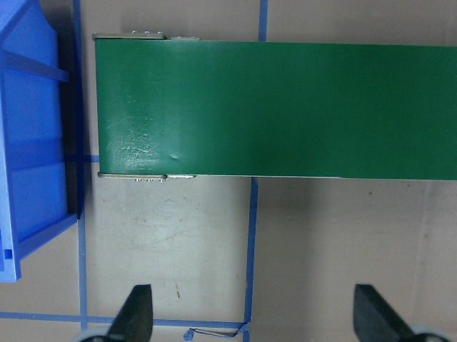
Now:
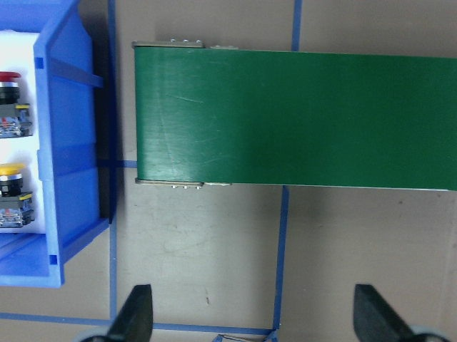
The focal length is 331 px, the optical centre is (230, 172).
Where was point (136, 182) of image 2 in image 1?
[98, 175]
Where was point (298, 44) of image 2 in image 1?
[265, 34]
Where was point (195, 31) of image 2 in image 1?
[160, 24]
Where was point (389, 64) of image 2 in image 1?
[350, 55]
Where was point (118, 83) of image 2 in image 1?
[84, 77]
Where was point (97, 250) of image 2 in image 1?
[64, 245]
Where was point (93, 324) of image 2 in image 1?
[64, 320]
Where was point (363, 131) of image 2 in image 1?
[326, 122]
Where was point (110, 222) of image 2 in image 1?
[78, 217]
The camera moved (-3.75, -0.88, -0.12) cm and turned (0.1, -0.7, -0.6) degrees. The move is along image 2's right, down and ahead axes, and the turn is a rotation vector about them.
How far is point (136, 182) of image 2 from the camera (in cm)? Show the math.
In image 1: (98, 175)
Lens distortion: small
Corrected for the turn = (98, 175) rotated by (-0.1, 0.7, 0.6) degrees = (103, 174)
Parallax in x = 103 - 136 = -33 px
Pixels from centre = 103 - 230 = -127 px
Depth = (focal length × move right - pixels from centre × move ahead) / parallax = (331 × (-3.75) - (-127) × (-0.12)) / (-33) = (-1241.25 - 15.24) / (-33) = -1256.49 / (-33) = 38.1 cm
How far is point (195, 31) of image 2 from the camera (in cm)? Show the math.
In image 1: (160, 24)
Lens distortion: small
Corrected for the turn = (160, 24) rotated by (-0.1, 0.7, 0.6) degrees = (166, 24)
Parallax in x = 166 - 195 = -29 px
Pixels from centre = 166 - 230 = -64 px
Depth = (focal length × move right - pixels from centre × move ahead) / parallax = (331 × (-3.75) - (-64) × (-0.12)) / (-29) = (-1241.25 - 7.68) / (-29) = -1248.93 / (-29) = 43.1 cm
